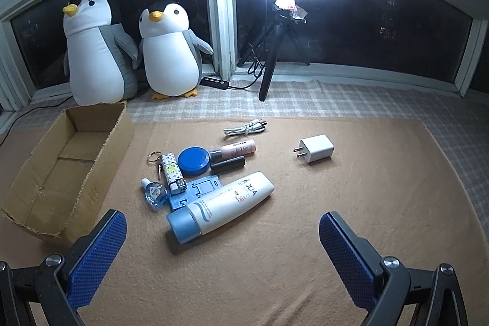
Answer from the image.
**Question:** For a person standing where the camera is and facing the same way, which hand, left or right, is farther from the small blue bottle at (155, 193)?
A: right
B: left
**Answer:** A

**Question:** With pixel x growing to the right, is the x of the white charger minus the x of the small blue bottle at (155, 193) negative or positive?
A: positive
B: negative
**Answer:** A

